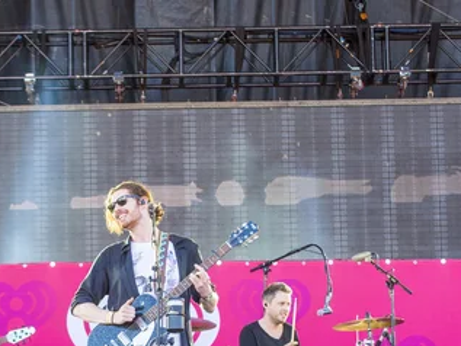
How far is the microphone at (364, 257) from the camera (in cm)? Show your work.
Edges: (352, 256), (378, 257)
Actual size parallel to the image plane: about 18.3 cm
Apparent size = sqrt((378 - 352)^2 + (257 - 256)^2) = 26 px
Focal length: about 1300 px
Depth = focal length * actual size / apparent size = 1300 * 18.3 / 26 = 915.0 cm
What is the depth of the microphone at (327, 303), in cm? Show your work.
Edges: (328, 292), (327, 315)
Actual size parallel to the image plane: about 15.1 cm
Apparent size = sqrt((328 - 327)^2 + (315 - 292)^2) = 23 px
Depth = focal length * actual size / apparent size = 1300 * 15.1 / 23 = 853.5 cm
